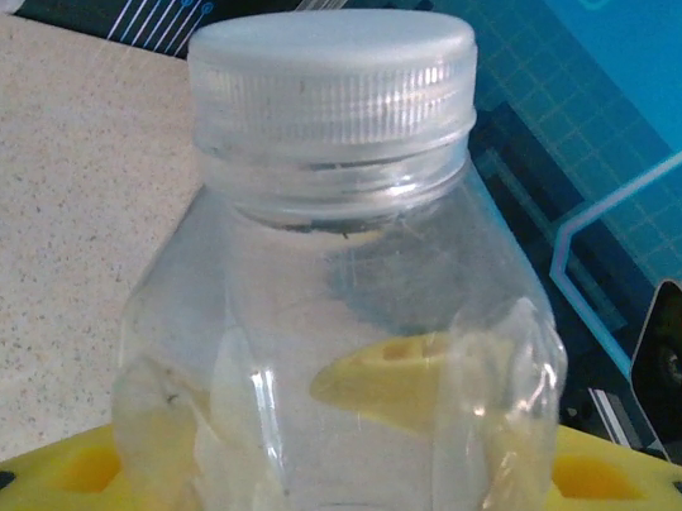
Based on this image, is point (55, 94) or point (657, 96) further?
point (657, 96)

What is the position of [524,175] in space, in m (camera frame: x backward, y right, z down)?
(-0.681, 0.254, -0.111)

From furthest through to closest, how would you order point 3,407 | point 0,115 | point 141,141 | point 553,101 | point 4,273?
point 553,101 → point 141,141 → point 0,115 → point 4,273 → point 3,407

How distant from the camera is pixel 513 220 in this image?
697mm

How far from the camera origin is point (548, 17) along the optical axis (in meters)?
0.635

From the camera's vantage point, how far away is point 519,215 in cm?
69.1

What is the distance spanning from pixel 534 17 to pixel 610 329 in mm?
426

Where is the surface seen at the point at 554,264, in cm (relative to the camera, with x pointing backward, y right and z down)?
(-67.9, 29.4, 1.3)

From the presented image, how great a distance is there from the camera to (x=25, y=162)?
0.414 m

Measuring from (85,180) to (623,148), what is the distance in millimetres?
620

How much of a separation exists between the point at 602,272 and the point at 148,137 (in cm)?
59.4

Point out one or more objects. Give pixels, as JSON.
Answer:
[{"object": "white cap", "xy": [334, 62]}, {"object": "clear plastic bottle", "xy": [334, 323]}]

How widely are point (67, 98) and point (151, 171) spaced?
10.9 centimetres

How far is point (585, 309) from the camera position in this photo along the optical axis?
669 millimetres

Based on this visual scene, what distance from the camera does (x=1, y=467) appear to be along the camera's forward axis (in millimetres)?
64

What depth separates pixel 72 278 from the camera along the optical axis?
385 millimetres

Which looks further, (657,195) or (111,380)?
(657,195)

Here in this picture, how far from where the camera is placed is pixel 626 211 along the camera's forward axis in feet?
2.058
